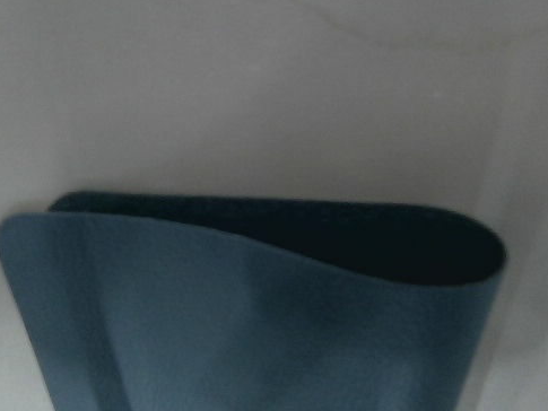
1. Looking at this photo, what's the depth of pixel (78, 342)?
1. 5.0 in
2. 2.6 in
1. 5.0 in
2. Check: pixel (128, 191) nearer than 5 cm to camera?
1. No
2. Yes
1. No
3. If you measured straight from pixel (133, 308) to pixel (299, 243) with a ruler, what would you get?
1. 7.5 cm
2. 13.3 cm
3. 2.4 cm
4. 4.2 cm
4. 4.2 cm
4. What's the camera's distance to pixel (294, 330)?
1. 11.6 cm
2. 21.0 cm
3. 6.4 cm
1. 11.6 cm
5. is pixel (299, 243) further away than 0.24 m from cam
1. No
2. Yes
1. No
